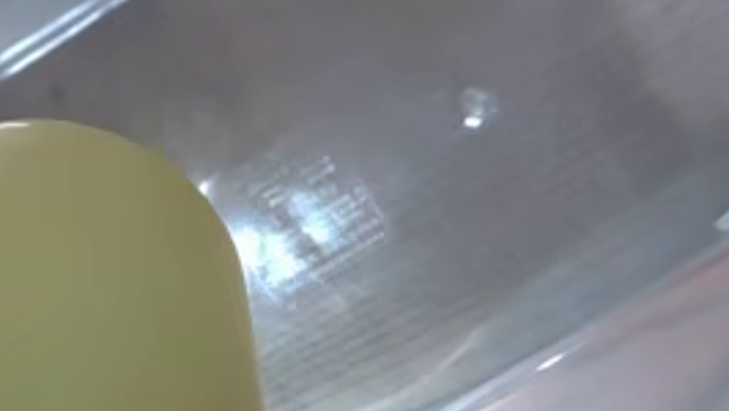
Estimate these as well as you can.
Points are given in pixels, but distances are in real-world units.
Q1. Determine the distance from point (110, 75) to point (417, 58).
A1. 8.8cm.

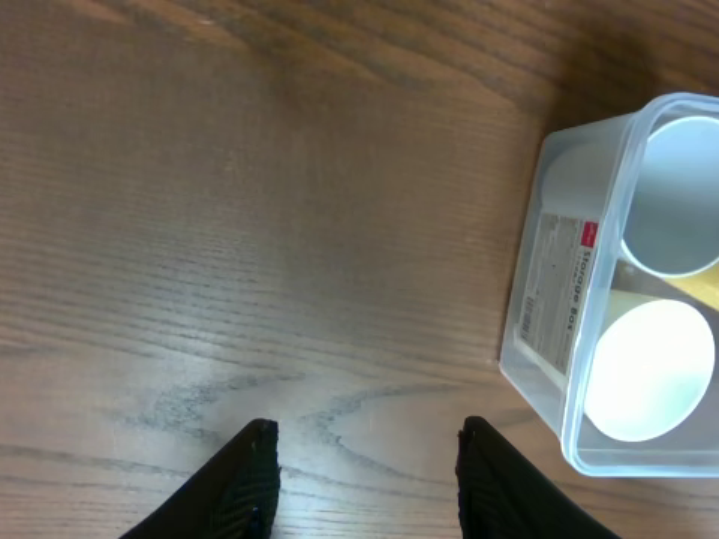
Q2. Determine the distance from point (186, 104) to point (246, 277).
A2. 10.0cm.

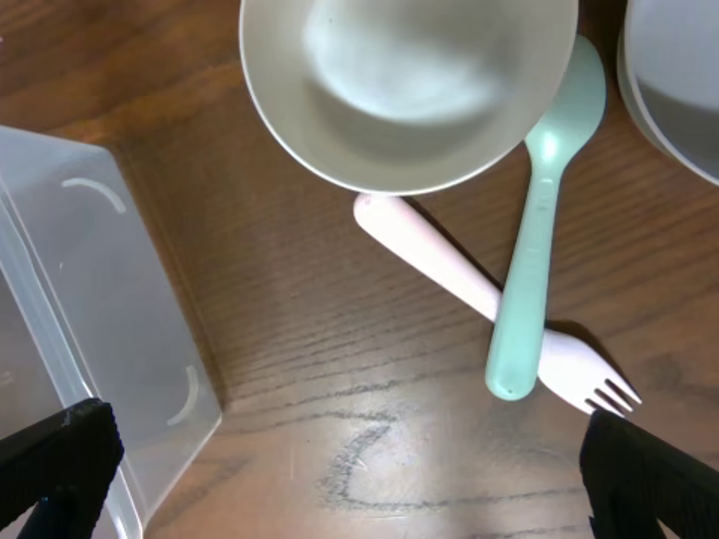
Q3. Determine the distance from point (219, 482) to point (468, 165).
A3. 21.4cm.

